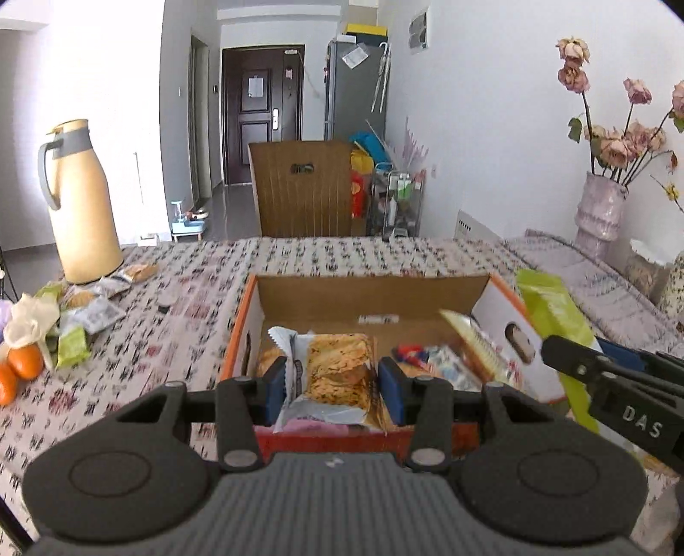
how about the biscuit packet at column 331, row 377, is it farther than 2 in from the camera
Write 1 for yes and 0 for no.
1
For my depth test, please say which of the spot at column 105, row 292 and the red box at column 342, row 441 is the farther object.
the spot at column 105, row 292
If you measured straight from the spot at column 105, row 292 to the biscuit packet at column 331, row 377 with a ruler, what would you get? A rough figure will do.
around 19 in
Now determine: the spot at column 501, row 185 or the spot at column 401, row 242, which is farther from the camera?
the spot at column 501, row 185
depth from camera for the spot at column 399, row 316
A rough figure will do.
around 17 in
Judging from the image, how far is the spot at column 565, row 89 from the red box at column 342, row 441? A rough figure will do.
around 46 in
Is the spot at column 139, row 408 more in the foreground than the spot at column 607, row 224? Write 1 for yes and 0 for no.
1
